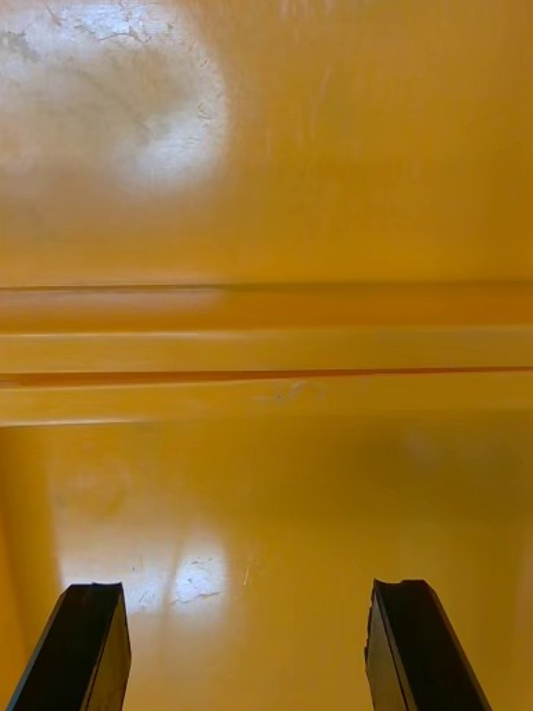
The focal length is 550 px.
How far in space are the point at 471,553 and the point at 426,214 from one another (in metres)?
0.174

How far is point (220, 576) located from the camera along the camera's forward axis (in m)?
0.285

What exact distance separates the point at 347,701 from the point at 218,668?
0.076 m

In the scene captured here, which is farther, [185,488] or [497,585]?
[497,585]

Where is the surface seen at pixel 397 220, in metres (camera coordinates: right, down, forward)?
(0.057, -0.059, 0.238)

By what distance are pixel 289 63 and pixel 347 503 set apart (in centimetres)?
20.4

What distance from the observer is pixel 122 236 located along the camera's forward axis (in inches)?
9.30

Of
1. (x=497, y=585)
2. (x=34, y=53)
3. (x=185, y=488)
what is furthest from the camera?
(x=497, y=585)

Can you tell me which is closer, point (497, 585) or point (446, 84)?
point (446, 84)

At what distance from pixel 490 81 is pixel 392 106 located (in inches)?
1.63

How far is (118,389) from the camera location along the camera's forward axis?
0.185 m

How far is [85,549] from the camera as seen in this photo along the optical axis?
0.279m

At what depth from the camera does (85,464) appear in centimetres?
26.6

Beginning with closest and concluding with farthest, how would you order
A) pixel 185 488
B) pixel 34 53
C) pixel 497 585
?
pixel 34 53
pixel 185 488
pixel 497 585

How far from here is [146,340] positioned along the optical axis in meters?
0.184

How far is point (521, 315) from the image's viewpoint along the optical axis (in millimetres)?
197

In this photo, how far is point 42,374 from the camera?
18.6 cm

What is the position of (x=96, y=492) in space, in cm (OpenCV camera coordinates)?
(-8.5, 6.8, 27.0)

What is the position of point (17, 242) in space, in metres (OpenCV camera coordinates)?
(-0.110, -0.050, 0.235)

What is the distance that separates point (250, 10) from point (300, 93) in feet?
0.123

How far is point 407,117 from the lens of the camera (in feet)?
0.742

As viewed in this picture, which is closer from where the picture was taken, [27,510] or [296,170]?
[296,170]

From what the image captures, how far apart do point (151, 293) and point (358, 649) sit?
22.1cm
